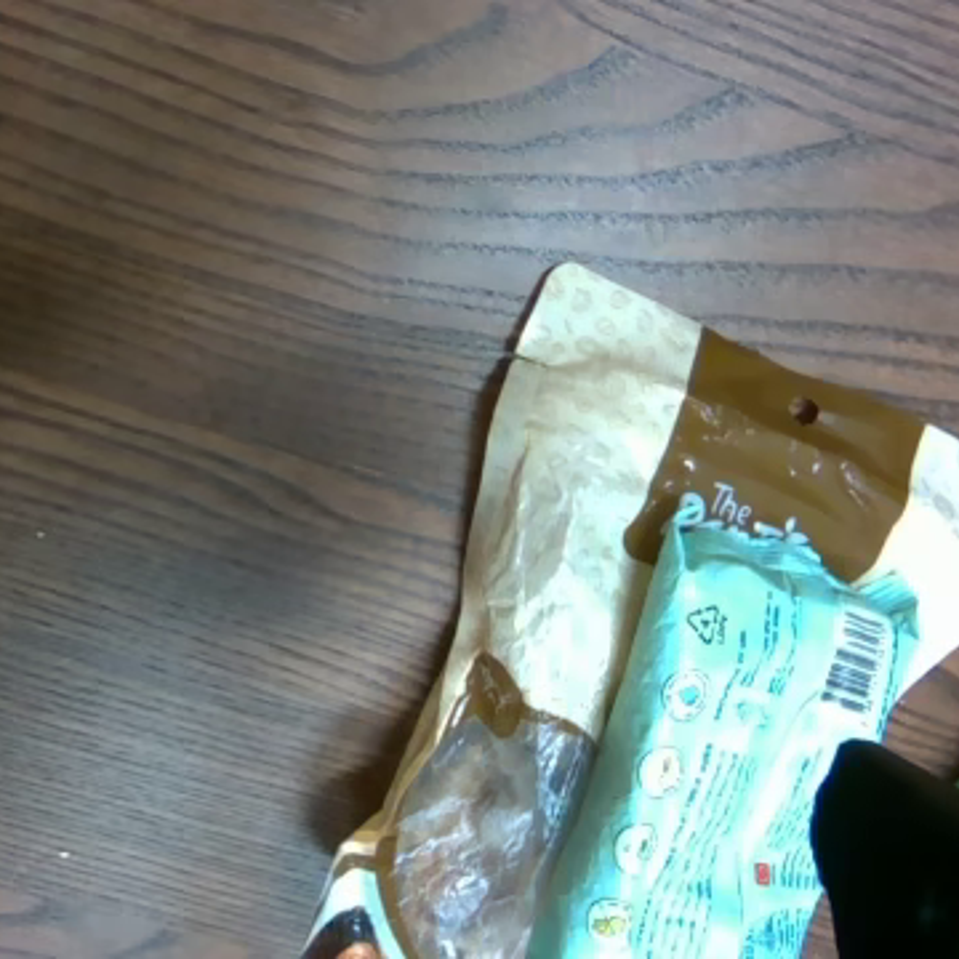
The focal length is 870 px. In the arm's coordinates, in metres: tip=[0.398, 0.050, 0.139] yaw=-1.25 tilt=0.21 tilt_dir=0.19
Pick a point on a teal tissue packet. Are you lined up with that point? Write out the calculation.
Teal tissue packet: pixel (771, 648)
Going straight down, the gripper lands at: (340, 474)
Gap right in the picture ≈ 0.103 m
Gap up in the picture ≈ -0.032 m
Picture right, in the arm's axes = (cos(yaw), sin(yaw)) = (cos(-1.25), sin(-1.25)) = (0.315, -0.949)
Picture up, in the arm's axes = (-sin(yaw), cos(yaw)) = (0.949, 0.315)
Move = gap right * picture right + gap up * picture up = 0.103 * (0.315, -0.949) + (-0.032) * (0.949, 0.315) = (0.002, -0.108) m
New position = tip + move = (0.398, 0.050) + (0.002, -0.108) = (0.400, -0.058) m
Distance to move = sqrt(0.002^2 + (-0.108)^2) = 0.108 m
Lined up (within 0.02 m)? 0.108 >= 0.02, so no
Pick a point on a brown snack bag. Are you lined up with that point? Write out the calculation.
Brown snack bag: pixel (653, 416)
Going straight down, the gripper lands at: (340, 474)
Gap right in the picture ≈ 0.078 m
Gap up in the picture ≈ 0.019 m
Picture right, in the arm's axes = (cos(yaw), sin(yaw)) = (cos(-1.25), sin(-1.25)) = (0.315, -0.949)
Picture up, in the arm's axes = (-sin(yaw), cos(yaw)) = (0.949, 0.315)
Move = gap right * picture right + gap up * picture up = 0.078 * (0.315, -0.949) + 0.019 * (0.949, 0.315) = (0.043, -0.068) m
New position = tip + move = (0.398, 0.050) + (0.043, -0.068) = (0.441, -0.018) m
Distance to move = sqrt(0.043^2 + (-0.068)^2) = 0.080 m
Lined up (within 0.02 m)? 0.080 >= 0.02, so no
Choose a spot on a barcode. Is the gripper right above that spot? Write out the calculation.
Barcode: pixel (861, 653)
Going straight down, the gripper lands at: (340, 474)
Gap right in the picture ≈ 0.130 m
Gap up in the picture ≈ -0.037 m
Picture right, in the arm's axes = (cos(yaw), sin(yaw)) = (cos(-1.25), sin(-1.25)) = (0.315, -0.949)
Picture up, in the arm's axes = (-sin(yaw), cos(yaw)) = (0.949, 0.315)
Move = gap right * picture right + gap up * picture up = 0.130 * (0.315, -0.949) + (-0.037) * (0.949, 0.315) = (0.006, -0.135) m
New position = tip + move = (0.398, 0.050) + (0.006, -0.135) = (0.404, -0.085) m
Distance to move = sqrt(0.006^2 + (-0.135)^2) = 0.135 m
Lined up (within 0.02 m)? 0.135 >= 0.02, so no
